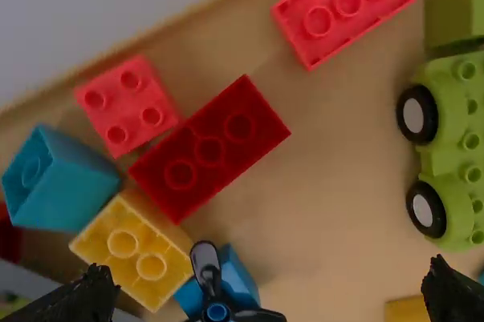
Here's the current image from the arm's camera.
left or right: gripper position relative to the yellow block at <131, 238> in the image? right
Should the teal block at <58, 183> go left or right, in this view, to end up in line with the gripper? right
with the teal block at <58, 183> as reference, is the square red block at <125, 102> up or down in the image up
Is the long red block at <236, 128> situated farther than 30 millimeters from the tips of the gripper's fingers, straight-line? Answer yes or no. yes
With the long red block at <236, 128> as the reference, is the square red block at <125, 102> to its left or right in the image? left
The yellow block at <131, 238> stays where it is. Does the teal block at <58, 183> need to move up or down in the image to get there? down
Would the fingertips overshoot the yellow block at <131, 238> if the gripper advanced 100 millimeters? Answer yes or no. yes
